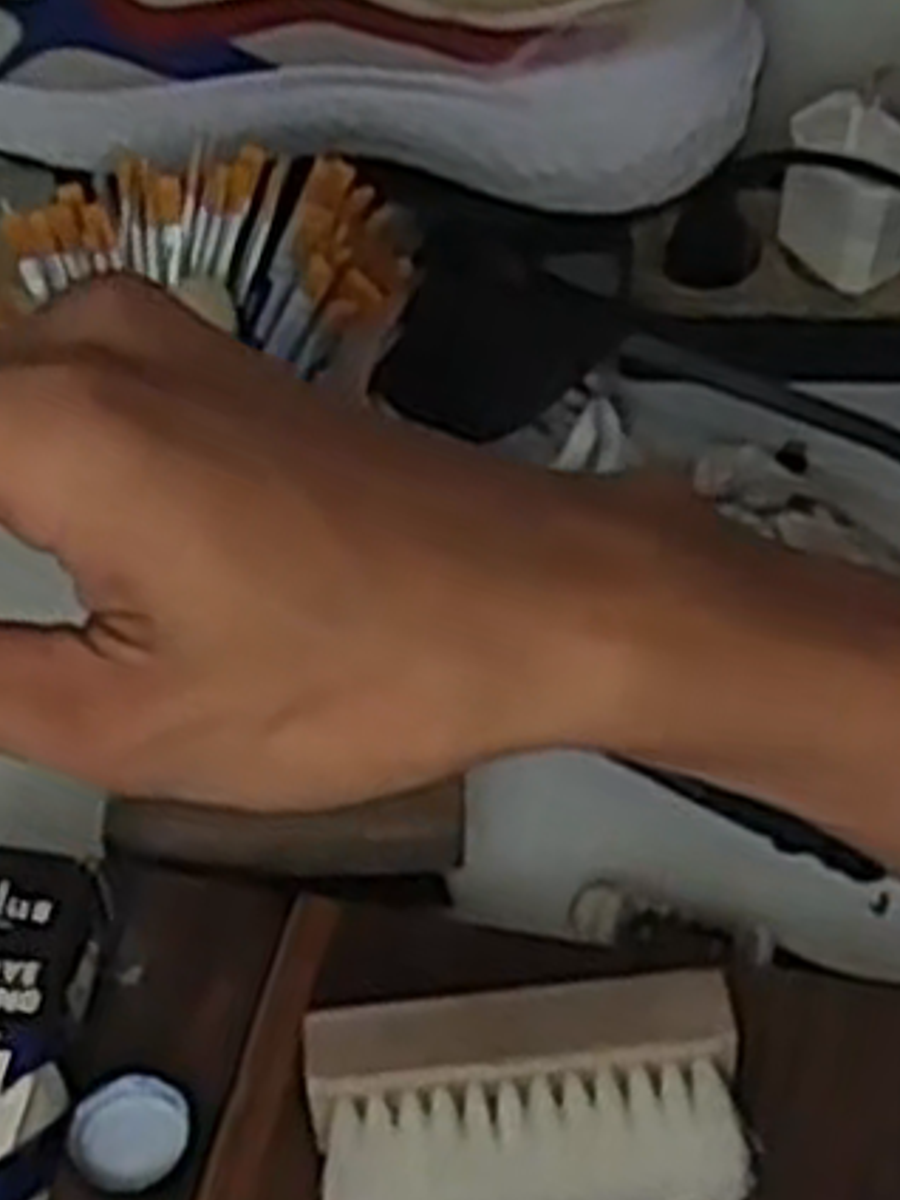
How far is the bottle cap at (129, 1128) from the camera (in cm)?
45.7
